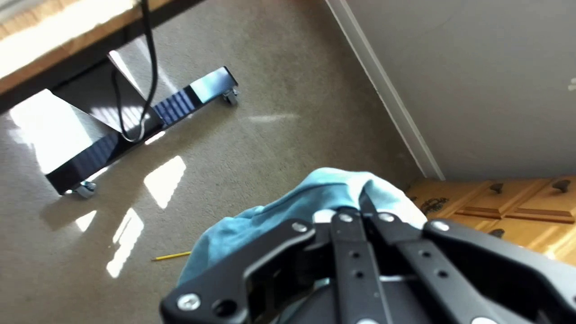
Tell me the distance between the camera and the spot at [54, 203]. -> Maybe 1.05 meters.
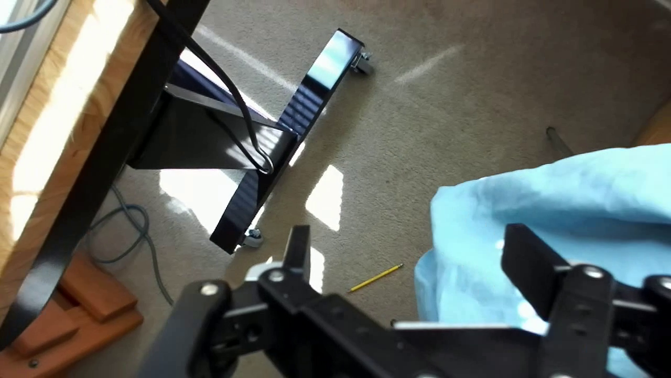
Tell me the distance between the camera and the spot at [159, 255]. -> Maybe 1.17 meters.
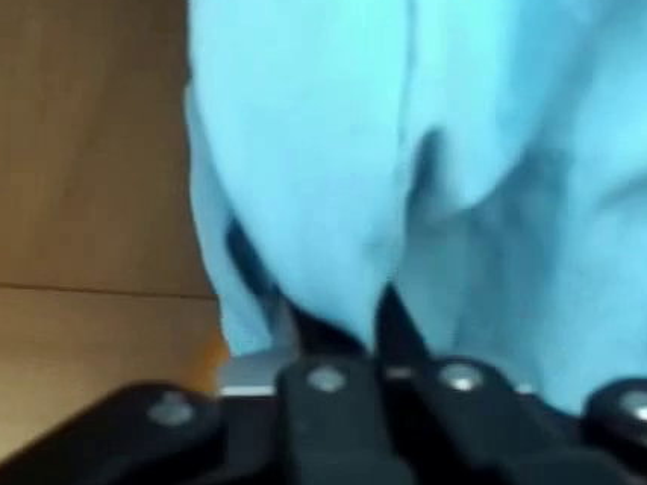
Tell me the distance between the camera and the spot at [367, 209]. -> Maybe 0.15 meters.
